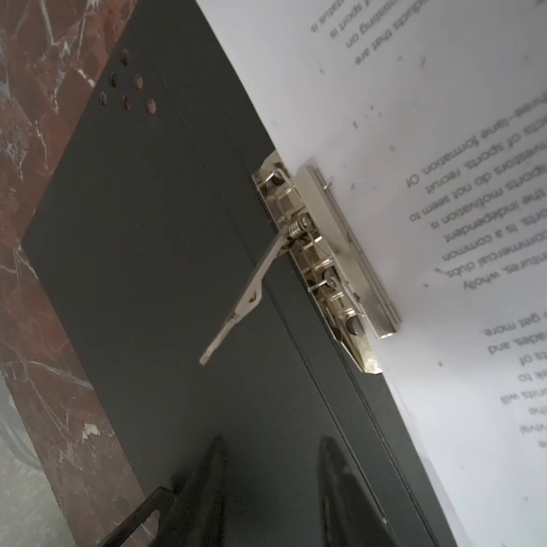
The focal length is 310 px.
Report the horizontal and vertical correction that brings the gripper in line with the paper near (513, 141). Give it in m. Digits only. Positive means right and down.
[+0.073, -0.080]

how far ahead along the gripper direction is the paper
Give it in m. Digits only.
0.035

